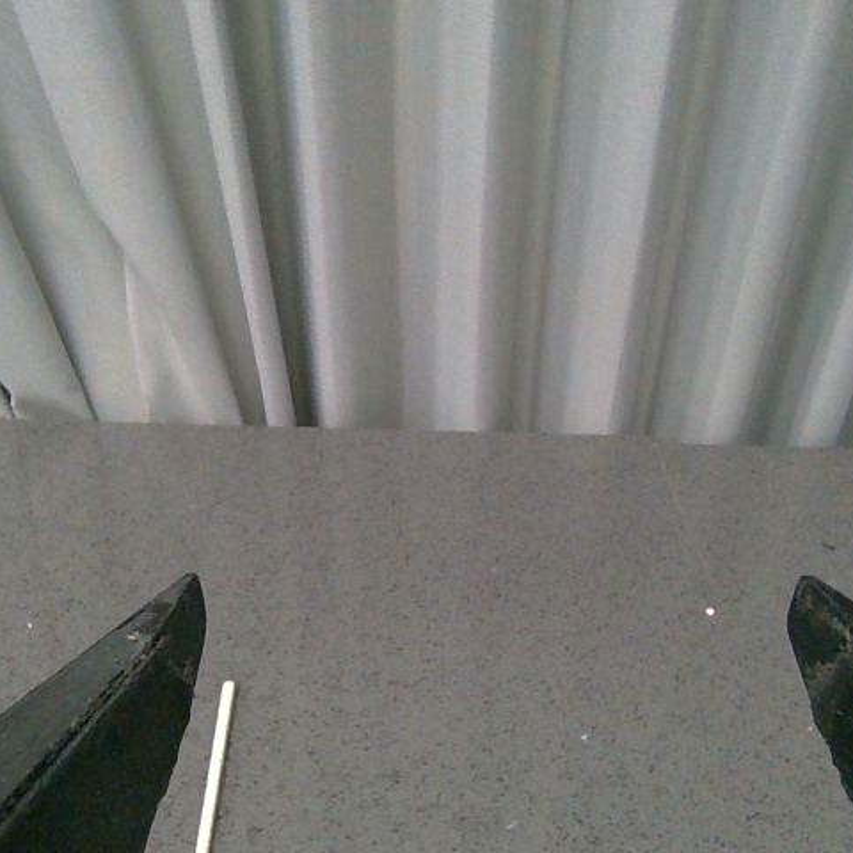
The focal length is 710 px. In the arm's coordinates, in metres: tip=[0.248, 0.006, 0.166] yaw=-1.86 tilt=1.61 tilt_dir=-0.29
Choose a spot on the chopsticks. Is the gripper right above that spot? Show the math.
Chopsticks: at (217, 784)
Where the gripper would land: below the picture
Error right in the picture ≈ -0.127 m
Error up in the picture ≈ 0.167 m
Picture right, in the arm's axes = (cos(yaw), sin(yaw)) = (cos(-1.86), sin(-1.86)) = (-0.285, -0.958)
Picture up, in the arm's axes = (-sin(yaw), cos(yaw)) = (0.958, -0.285)
Move = error right * picture right + error up * picture up = -0.127 * (-0.285, -0.958) + 0.167 * (0.958, -0.285) = (0.196, 0.074) m
New position = tip + move = (0.248, 0.006) + (0.196, 0.074) = (0.444, 0.080) m
Distance to move = sqrt(0.196^2 + 0.074^2) = 0.210 m
Lined up (within 0.02 m)? 0.210 >= 0.02, so no
